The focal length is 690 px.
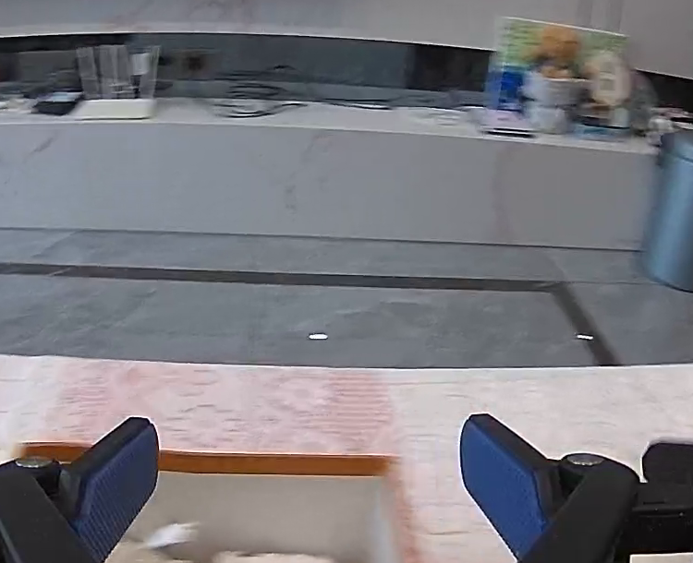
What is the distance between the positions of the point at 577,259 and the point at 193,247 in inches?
38.88

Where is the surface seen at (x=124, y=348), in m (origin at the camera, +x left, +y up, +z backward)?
(0.425, -0.130, -1.273)

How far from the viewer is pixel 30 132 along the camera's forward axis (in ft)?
5.060

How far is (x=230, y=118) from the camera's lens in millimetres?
1618

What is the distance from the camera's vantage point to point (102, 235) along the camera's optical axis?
65.60 inches

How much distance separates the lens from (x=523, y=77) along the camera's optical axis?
1787 mm

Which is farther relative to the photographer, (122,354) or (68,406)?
(122,354)

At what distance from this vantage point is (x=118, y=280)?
58.65 inches

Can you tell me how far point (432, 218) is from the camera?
174.9 cm

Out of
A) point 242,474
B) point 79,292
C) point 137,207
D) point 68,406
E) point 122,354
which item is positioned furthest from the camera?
point 137,207

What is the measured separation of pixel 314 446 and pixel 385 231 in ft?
4.152

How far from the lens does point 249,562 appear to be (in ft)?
1.256

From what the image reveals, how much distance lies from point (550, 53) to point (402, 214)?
606mm

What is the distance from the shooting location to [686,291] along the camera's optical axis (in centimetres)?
167.2

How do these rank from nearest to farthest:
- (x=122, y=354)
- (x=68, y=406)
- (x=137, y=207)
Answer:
(x=68, y=406), (x=122, y=354), (x=137, y=207)

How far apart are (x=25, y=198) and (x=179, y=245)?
42.8 cm

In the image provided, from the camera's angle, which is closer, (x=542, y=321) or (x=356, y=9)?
(x=542, y=321)

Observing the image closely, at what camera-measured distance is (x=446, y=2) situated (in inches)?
67.62

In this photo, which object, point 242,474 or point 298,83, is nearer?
point 242,474

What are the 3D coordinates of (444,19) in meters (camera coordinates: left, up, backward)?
(-0.269, 0.697, -1.742)

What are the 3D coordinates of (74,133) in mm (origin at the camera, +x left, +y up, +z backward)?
(658, 359, -1557)

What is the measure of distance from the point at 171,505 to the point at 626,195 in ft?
5.474

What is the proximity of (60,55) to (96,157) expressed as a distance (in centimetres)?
35.4
